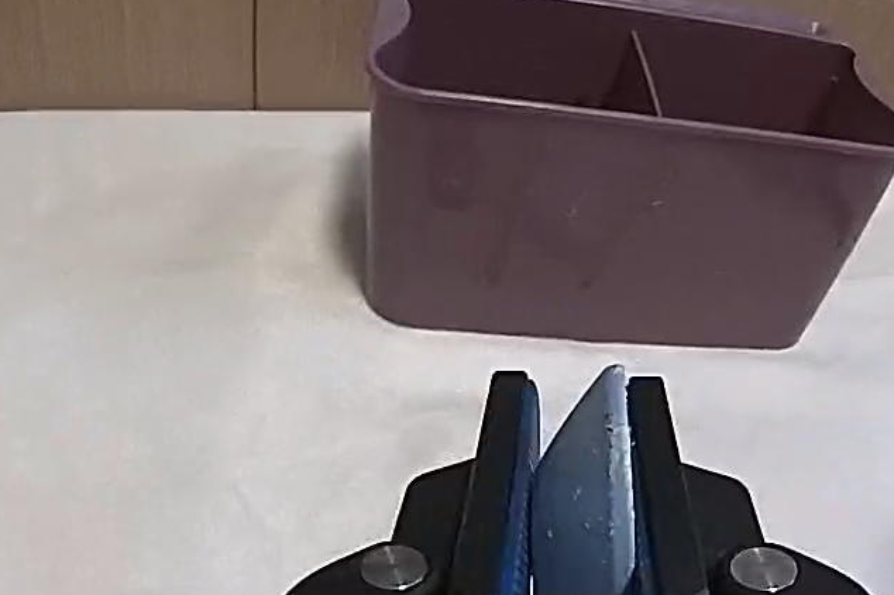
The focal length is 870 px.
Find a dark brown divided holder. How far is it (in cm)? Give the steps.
Position in the image: (587, 160)
Endpoints: (371, 139), (885, 187)
Size in pixels = √((885 - 371)² + (187 - 139)²) = 516 px
True size ≈ 17.5 cm
Depth = focal length · true size / size in pixels = 870 · 17.5 / 516 = 29.5 cm
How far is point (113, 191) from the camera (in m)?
0.34
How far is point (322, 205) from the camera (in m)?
0.36
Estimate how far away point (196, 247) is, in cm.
32.6
